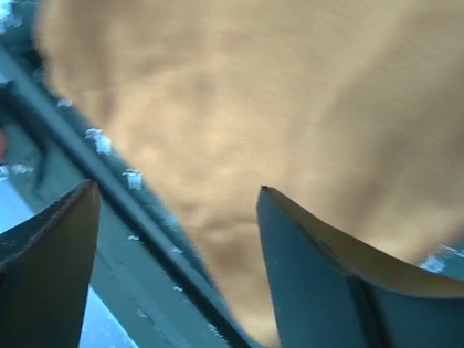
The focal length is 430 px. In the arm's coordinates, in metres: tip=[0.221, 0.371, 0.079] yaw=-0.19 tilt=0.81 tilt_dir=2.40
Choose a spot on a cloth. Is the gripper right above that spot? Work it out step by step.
Cloth: at (308, 33)
Going straight down, the gripper lands at: (278, 127)
Gap right in the picture ≈ 0.010 m
Gap up in the picture ≈ 0.044 m
Picture right, in the arm's axes = (cos(yaw), sin(yaw)) = (cos(-0.19), sin(-0.19)) = (0.982, -0.189)
Picture up, in the arm's axes = (-sin(yaw), cos(yaw)) = (0.189, 0.982)
Move = gap right × picture right + gap up × picture up = 0.010 × (0.982, -0.189) + 0.044 × (0.189, 0.982) = (0.018, 0.041) m
Goal = tip + move = (0.221, 0.371) + (0.018, 0.041) = (0.239, 0.412) m
Distance to move = √(0.018² + 0.041²) = 0.045 m
Lined up (within 0.02 m)? 0.045 ≥ 0.02, so no
